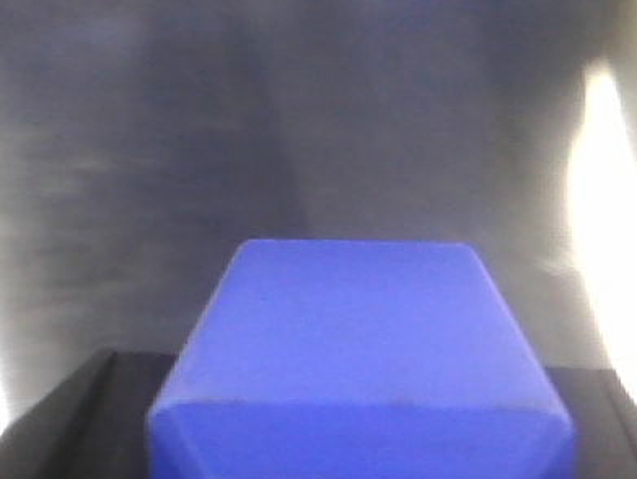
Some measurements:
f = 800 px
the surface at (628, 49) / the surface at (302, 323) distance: 0.346m
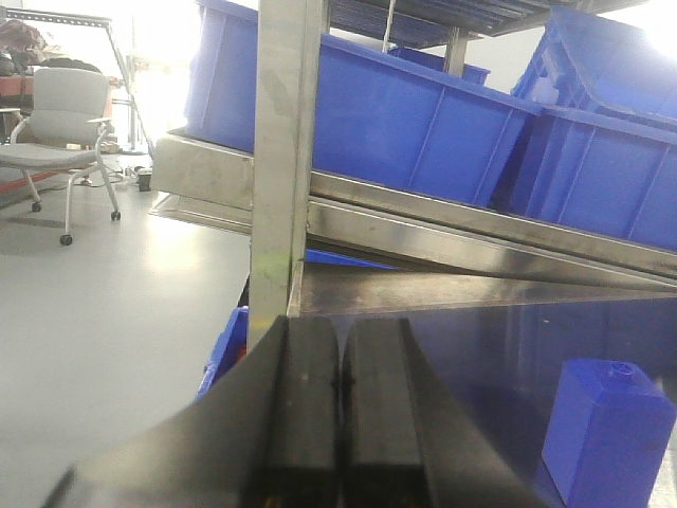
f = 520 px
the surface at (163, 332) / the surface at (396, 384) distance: 1.823m
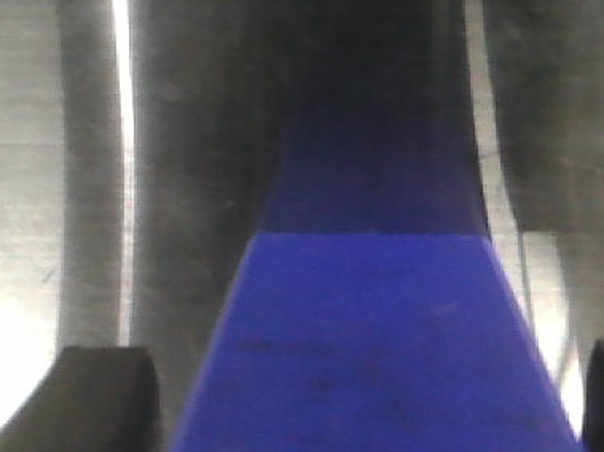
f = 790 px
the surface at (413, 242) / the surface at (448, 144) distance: 0.019m
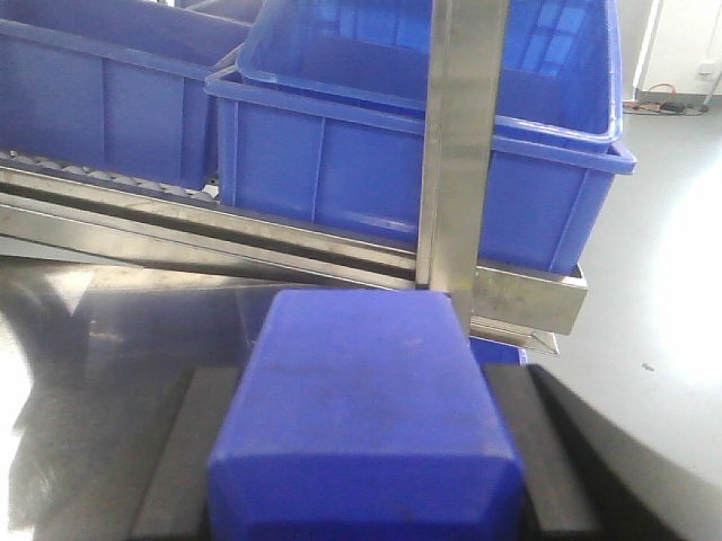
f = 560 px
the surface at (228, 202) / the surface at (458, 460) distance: 0.647m
